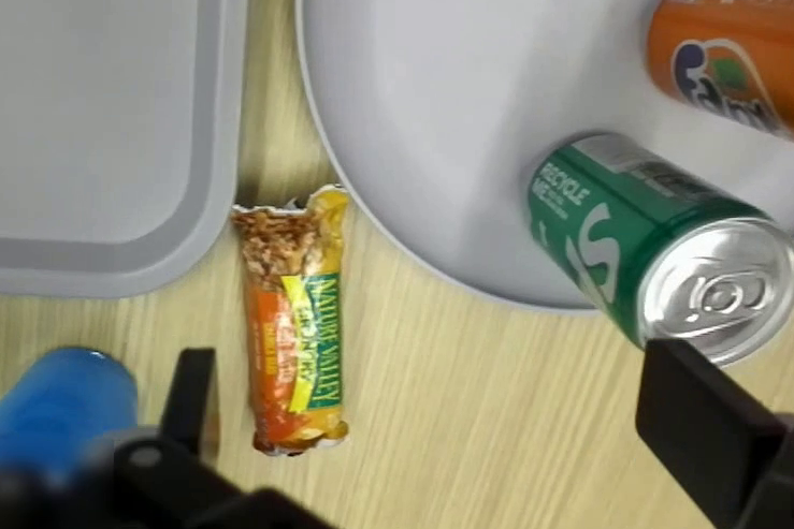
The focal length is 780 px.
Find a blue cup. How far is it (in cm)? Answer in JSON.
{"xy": [67, 406], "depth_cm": 30.9}
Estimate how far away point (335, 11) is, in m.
0.30
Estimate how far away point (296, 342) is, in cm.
33.7
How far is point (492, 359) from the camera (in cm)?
37.7
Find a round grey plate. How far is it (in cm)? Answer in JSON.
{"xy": [473, 6], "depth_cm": 30.9}
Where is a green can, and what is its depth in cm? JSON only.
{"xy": [674, 253], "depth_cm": 24.1}
